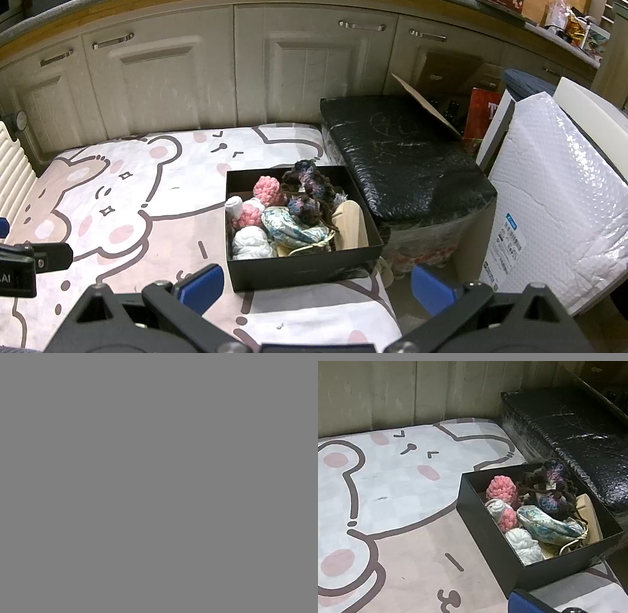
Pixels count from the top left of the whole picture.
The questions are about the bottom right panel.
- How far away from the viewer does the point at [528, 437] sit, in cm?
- 60.8 centimeters
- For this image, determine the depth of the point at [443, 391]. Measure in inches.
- 24.9 inches
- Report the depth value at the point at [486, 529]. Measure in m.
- 0.406 meters
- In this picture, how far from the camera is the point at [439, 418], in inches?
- 26.5 inches
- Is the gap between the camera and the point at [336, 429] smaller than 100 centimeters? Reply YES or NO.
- YES
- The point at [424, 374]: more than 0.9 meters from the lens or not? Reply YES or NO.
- NO
